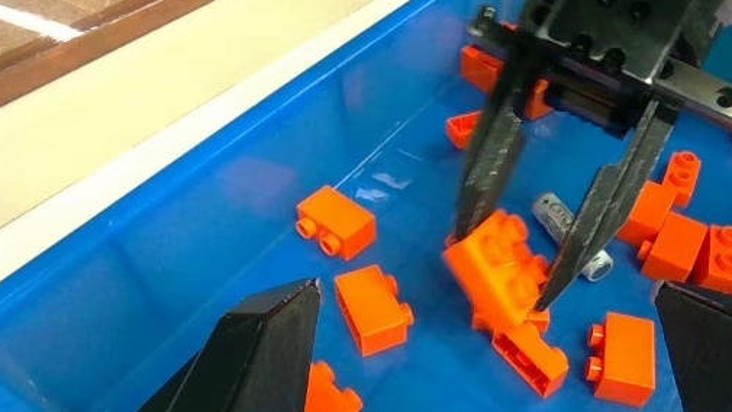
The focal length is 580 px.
The estimated width of the orange block near (377, 319) is 2.1cm.
The longest side of the orange block near (377, 319) is approximately 3.3cm.
